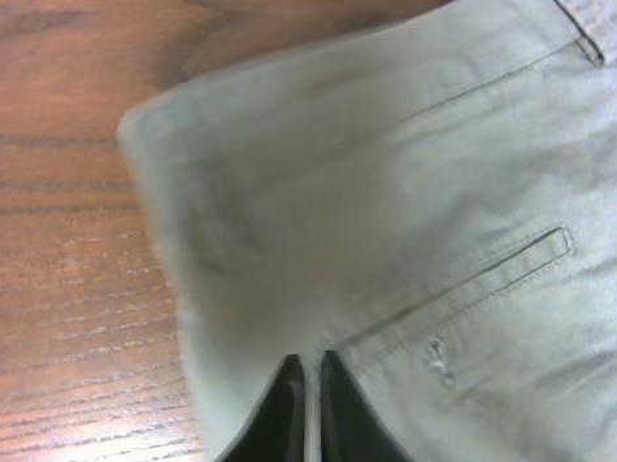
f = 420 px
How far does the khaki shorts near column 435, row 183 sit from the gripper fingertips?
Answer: About 6.0 in
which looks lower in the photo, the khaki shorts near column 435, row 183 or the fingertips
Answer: The fingertips
